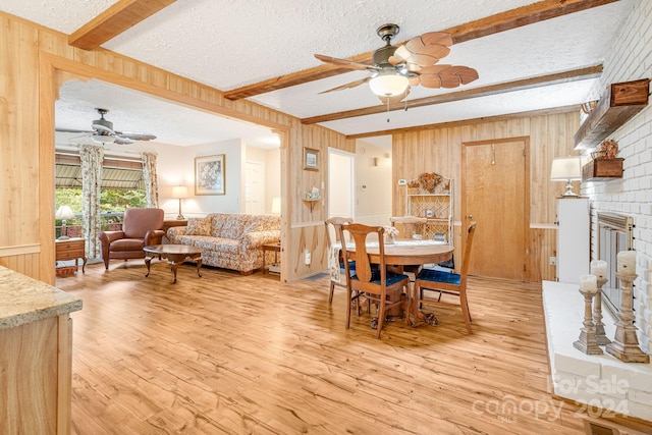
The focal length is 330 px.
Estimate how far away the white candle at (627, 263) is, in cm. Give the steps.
Endpoints: (627, 250), (627, 274)
Physical size ≈ 13.8 cm
Size in pixels = 274 − 250 = 24 px
Depth = focal length × physical size ÷ size in pixels = 330 × 13.8 ÷ 24 = 189.8 cm
